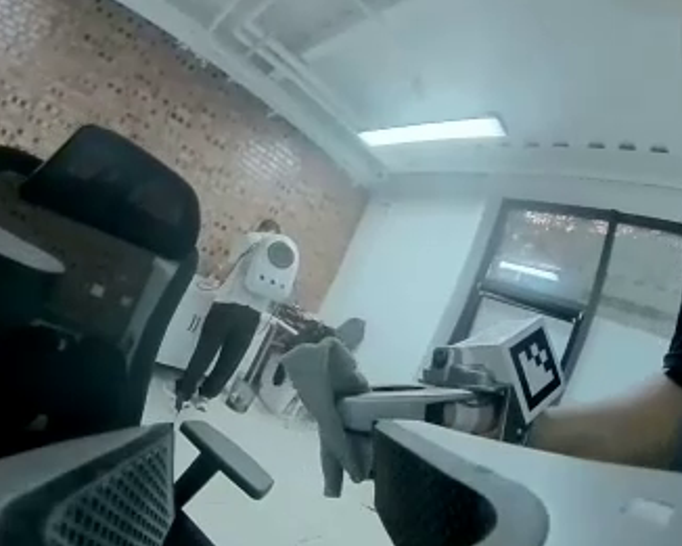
Input: For this image, determine the depth of the surface at (252, 59).
[a] 0.67 m [b] 1.27 m [c] 2.39 m
Output: [c] 2.39 m
Input: Guess how far the chair at (59, 300) is from the lens.
[a] 0.21 m [b] 0.30 m [c] 0.44 m
Output: [c] 0.44 m
Input: Could you estimate how far the cloth at (327, 398) is from the camera?
[a] 0.20 m [b] 0.35 m
Output: [a] 0.20 m
Input: Give me the depth of the surface at (287, 314).
[a] 4.58 m [b] 3.07 m
Output: [b] 3.07 m
Input: From the camera, how far is the surface at (310, 109)?
[a] 1.59 m [b] 2.87 m
Output: [b] 2.87 m
Input: Which is farther away in this picture, the surface at (323, 147) or the surface at (532, 408)?
[a] the surface at (323, 147) [b] the surface at (532, 408)
Output: [a] the surface at (323, 147)
Input: Is the surface at (434, 157) in excess of 1 m from the lens?
[a] No [b] Yes
Output: [b] Yes
